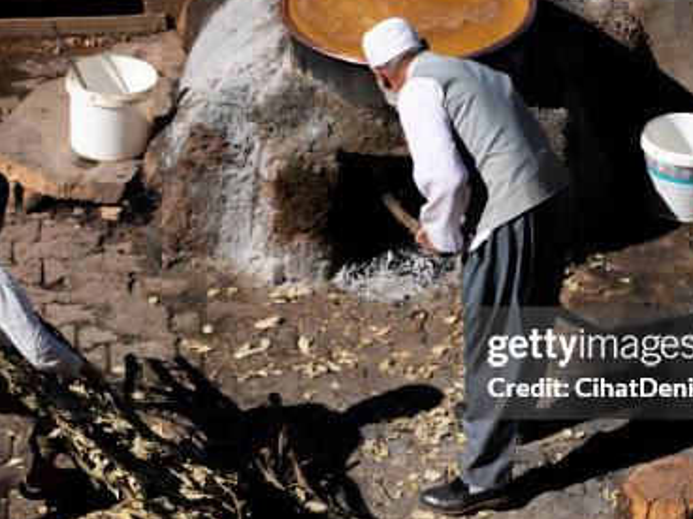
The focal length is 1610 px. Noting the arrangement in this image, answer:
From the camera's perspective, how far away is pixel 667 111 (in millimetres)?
9307

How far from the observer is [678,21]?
9.06m

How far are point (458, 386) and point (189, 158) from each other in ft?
6.36

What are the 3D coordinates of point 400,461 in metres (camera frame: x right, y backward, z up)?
(0.24, -7.24, -0.91)

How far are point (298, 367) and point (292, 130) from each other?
126 centimetres

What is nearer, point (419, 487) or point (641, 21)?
point (419, 487)

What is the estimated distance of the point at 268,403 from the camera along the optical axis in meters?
7.58

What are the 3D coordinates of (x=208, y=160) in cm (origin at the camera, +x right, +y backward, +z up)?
(-72, -843, 52)

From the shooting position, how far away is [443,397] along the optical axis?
760cm

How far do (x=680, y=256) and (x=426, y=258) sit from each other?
136cm

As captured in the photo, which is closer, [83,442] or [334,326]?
[83,442]

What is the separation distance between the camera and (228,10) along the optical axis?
365 inches

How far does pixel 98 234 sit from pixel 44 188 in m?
0.40

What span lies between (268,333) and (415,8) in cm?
191

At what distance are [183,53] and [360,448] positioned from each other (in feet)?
12.4

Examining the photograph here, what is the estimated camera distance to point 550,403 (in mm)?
7522

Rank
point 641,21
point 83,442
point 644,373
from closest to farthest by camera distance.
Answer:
point 83,442, point 644,373, point 641,21

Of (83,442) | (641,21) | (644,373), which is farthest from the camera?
(641,21)

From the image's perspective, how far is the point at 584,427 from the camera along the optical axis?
24.3 feet

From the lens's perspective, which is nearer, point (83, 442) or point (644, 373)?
point (83, 442)

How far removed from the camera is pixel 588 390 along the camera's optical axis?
7.61m

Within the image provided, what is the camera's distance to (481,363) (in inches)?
267

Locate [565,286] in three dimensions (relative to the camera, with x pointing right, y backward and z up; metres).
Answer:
(1.13, -8.33, -0.14)
